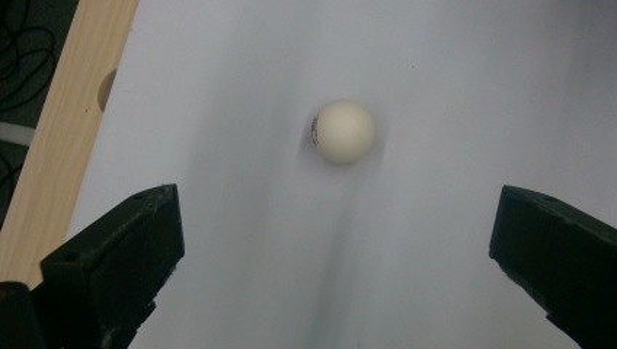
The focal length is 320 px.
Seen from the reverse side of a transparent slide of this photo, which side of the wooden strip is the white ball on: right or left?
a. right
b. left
b
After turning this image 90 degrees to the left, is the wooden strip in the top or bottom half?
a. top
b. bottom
b
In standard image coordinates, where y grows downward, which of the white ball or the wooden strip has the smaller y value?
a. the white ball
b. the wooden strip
a
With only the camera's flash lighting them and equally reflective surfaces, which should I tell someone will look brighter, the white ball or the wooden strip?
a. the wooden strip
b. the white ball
b
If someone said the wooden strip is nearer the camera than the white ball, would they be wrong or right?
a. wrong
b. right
a
